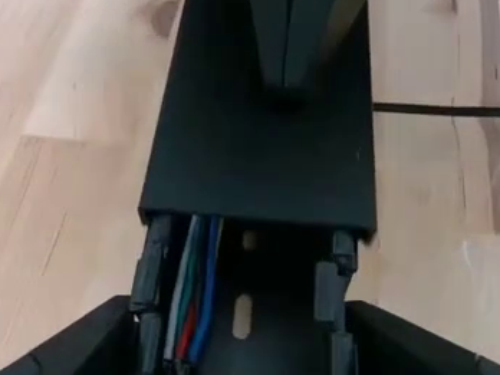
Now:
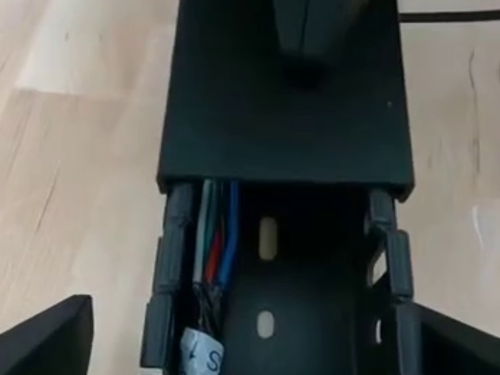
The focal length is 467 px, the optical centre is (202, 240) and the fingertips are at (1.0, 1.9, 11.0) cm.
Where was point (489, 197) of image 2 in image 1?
[477, 232]
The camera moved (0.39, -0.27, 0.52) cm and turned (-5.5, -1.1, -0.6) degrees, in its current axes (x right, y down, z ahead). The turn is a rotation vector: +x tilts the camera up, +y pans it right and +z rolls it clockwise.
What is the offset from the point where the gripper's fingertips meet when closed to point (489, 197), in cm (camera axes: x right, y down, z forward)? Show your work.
Same point in image 1: (477, 232)
Lens distortion: small
With the camera's turn undone = (477, 232) rotated by (5.5, 1.1, 0.6) degrees = (491, 190)
Parallax in y = 190 - 197 = -7 px, too small to triangulate
Depth by eye: about 13.3 cm
Right of the camera = (x - centre x) * depth / focal length = (489 - 202) * 13.3 / 467 = 8.2 cm
Down from the camera = (y - centre y) * depth / focal length = (197 - 240) * 13.3 / 467 = -1.2 cm
From the fingertips = (right, down, depth) - fingertips = (8.2, -1.2, 13.3) - (1.0, 1.9, 11.0) = (7.2, -3.1, 2.3) cm
Would closing now pinch that exact spot? no
